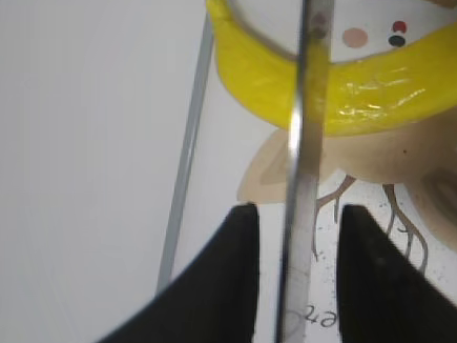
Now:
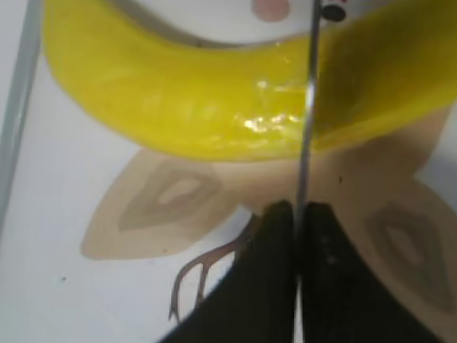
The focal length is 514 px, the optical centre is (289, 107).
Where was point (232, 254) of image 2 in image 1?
[333, 201]
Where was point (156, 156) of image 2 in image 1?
[282, 137]
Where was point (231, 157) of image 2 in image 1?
[331, 132]
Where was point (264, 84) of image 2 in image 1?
[351, 85]
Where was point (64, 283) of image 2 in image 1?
hidden
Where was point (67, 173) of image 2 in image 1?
[227, 149]
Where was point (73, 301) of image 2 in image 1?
hidden
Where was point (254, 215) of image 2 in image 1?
[348, 175]
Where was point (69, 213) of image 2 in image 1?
[228, 174]
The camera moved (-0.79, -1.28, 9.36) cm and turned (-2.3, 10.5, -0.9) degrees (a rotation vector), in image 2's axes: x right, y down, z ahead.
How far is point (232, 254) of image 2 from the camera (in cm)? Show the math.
Same point in image 1: (333, 201)
Lens distortion: small
Corrected for the turn = (333, 201) rotated by (2.3, -10.5, 0.9) degrees = (237, 180)
Shift in y = 180 − 254 = -74 px
Pixels from centre = 180 − 107 = 73 px
Depth = (focal length × move down − pixels from centre × move ahead) / shift = (514 × (-1.28) − 73 × 9.36) / (-74) = (-657.92 − 683.28) / (-74) = -1341.2 / (-74) = 18.1 cm
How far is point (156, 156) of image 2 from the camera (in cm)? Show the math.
Same point in image 1: (282, 137)
Lens distortion: small
Corrected for the turn = (282, 137) rotated by (2.3, -10.5, 0.9) degrees = (186, 116)
Shift in y = 116 − 156 = -40 px
Pixels from centre = 116 − 107 = 9 px
Depth = (focal length × move down − pixels from centre × move ahead) / shift = (514 × (-1.28) − 9 × 9.36) / (-40) = (-657.92 − 84.24) / (-40) = -742.16 / (-40) = 18.6 cm
